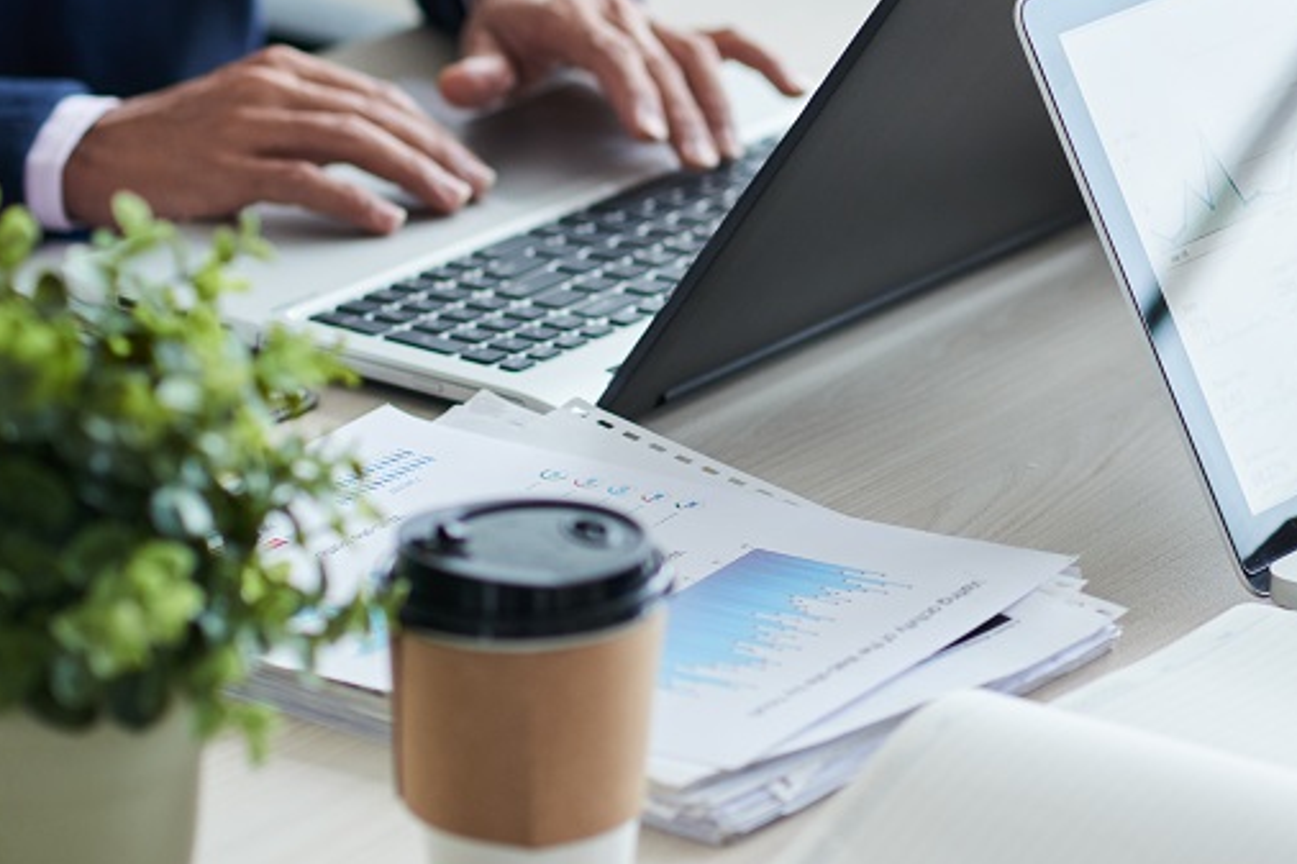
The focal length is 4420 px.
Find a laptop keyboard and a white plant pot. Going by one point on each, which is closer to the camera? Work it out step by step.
Laptop keyboard: pixel (557, 273), depth ≈ 161.7 cm
White plant pot: pixel (85, 862), depth ≈ 113.9 cm
Comparison: 113.9 < 161.7
Closer to the camera: white plant pot
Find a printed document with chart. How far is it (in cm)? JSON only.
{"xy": [734, 608], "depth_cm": 134.4}
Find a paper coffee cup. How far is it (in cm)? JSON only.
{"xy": [526, 711], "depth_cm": 116.2}
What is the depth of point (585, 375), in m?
1.523
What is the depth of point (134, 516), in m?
1.115
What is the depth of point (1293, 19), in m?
1.447
